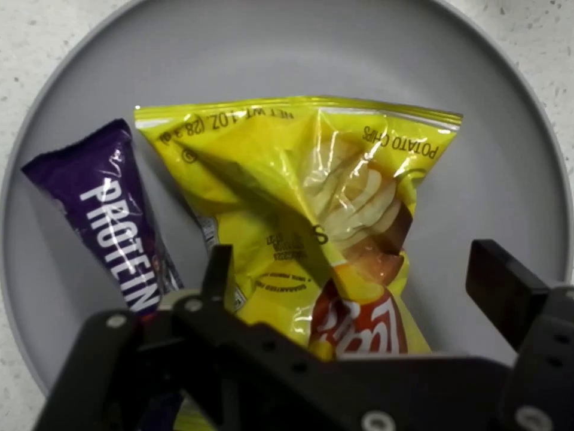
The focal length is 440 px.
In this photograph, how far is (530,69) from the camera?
0.692ft

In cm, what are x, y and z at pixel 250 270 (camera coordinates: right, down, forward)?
(-1.6, 2.4, 19.3)

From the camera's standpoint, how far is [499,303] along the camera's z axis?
0.141m

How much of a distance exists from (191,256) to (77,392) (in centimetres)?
13.2

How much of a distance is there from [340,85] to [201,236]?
0.098 meters

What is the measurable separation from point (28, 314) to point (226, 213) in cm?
11.0

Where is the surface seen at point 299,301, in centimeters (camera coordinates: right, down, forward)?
(0.5, 3.4, 17.5)

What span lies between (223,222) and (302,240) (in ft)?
0.131

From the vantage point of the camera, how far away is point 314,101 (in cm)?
17.7

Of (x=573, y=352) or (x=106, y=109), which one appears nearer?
(x=573, y=352)

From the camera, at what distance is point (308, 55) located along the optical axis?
203 mm

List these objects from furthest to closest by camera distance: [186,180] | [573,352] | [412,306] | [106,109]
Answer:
[412,306] → [106,109] → [186,180] → [573,352]

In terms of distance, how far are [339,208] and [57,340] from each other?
0.495ft

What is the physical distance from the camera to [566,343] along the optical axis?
3.52 inches

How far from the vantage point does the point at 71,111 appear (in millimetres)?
194

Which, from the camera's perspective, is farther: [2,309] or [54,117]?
[2,309]

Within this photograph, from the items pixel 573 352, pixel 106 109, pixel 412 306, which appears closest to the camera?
pixel 573 352

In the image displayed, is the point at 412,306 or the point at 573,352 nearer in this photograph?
the point at 573,352

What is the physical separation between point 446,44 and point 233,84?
9.7 centimetres

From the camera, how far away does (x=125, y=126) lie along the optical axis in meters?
0.193

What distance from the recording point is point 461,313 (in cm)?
22.3

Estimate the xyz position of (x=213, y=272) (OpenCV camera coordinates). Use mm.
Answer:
(-23, 17, 134)

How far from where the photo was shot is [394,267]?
194 mm
